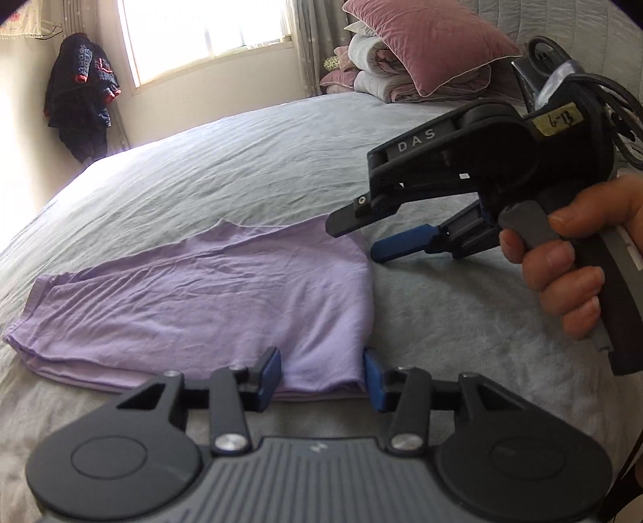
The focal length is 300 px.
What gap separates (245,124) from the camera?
0.93 m

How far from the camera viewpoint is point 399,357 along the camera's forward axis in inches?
6.07

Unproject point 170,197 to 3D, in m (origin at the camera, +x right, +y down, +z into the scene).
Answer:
(-0.248, -0.144, 0.444)

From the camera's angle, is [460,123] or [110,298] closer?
[460,123]

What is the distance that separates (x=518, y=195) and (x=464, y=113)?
0.06m

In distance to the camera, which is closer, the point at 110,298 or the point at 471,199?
the point at 110,298

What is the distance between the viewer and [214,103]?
2055 millimetres

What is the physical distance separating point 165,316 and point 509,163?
9.55 inches

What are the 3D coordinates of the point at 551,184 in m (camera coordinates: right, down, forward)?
(0.130, -0.056, 0.124)

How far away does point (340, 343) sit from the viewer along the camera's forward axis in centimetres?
15.3

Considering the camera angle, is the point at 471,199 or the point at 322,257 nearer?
the point at 322,257

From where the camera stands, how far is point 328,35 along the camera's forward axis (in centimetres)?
179.1

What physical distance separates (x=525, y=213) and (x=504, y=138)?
0.05m

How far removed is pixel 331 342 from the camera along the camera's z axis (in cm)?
15.7

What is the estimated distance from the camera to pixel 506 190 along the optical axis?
0.441 feet

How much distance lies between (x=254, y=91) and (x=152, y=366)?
2548 millimetres

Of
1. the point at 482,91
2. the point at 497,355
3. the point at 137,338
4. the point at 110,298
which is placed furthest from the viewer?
the point at 482,91

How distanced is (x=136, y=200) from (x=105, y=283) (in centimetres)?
31.1

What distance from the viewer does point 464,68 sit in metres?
0.69

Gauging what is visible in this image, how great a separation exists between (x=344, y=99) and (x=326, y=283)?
1.18m

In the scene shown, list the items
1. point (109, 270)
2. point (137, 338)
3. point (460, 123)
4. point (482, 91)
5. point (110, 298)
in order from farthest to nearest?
point (482, 91), point (109, 270), point (110, 298), point (137, 338), point (460, 123)

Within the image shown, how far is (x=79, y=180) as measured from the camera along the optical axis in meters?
1.00

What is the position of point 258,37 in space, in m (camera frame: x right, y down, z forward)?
(-0.528, -2.121, 1.900)
